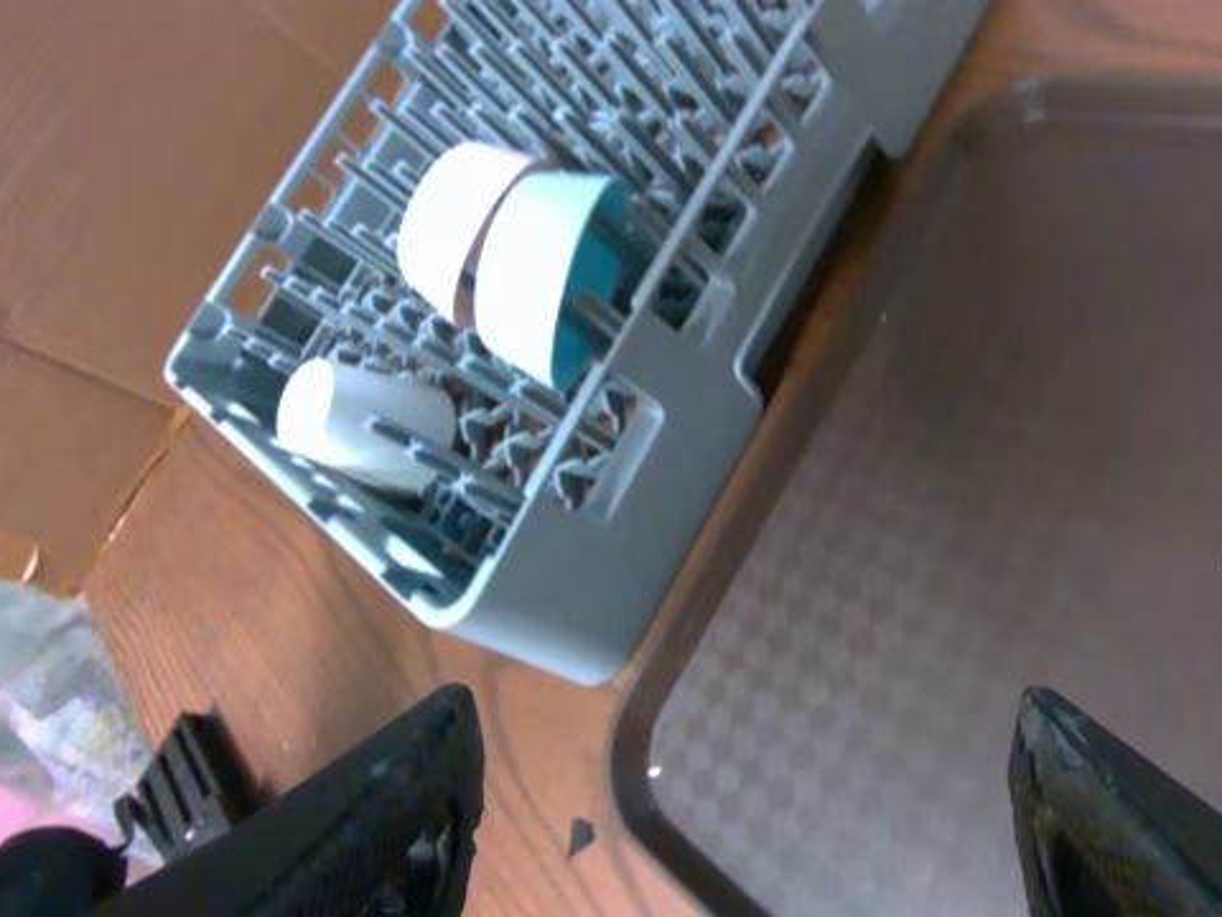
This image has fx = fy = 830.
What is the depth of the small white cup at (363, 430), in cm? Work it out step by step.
Actual size: about 6.6 cm
Opposite edges: (348, 476), (383, 372)
Size in the image = sqrt((383 - 348)^2 + (476 - 372)^2) = 110 px
Distance = focal length * actual size / size in the image = 830 * 6.6 / 110 = 49.8 cm
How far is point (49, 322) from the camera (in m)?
0.74
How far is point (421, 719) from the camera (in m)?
0.09
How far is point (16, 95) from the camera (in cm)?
68.1
